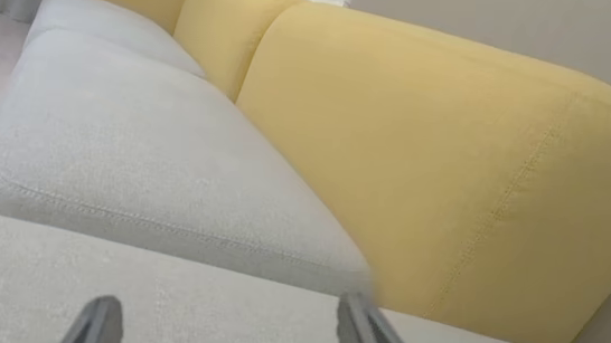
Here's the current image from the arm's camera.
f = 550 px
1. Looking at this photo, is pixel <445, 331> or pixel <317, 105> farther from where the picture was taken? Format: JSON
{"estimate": "pixel <317, 105>"}
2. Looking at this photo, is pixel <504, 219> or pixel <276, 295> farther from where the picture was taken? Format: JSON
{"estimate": "pixel <504, 219>"}
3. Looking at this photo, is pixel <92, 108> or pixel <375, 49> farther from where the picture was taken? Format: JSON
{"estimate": "pixel <375, 49>"}
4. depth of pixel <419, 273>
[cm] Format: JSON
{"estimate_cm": 78.7}
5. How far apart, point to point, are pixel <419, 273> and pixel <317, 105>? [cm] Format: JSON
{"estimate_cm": 52.5}
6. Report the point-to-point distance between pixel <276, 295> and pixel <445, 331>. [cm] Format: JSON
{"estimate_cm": 20.9}
